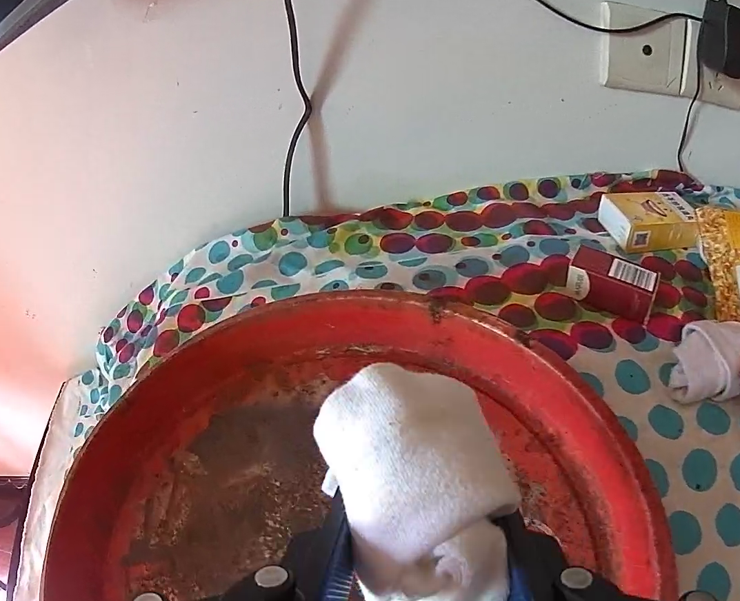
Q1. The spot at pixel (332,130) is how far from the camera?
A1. 36.0 cm

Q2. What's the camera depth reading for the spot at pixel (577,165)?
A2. 36.9 cm

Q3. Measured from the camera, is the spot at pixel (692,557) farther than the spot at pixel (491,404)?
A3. Nope

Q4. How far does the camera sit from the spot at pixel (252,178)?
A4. 38.9 cm

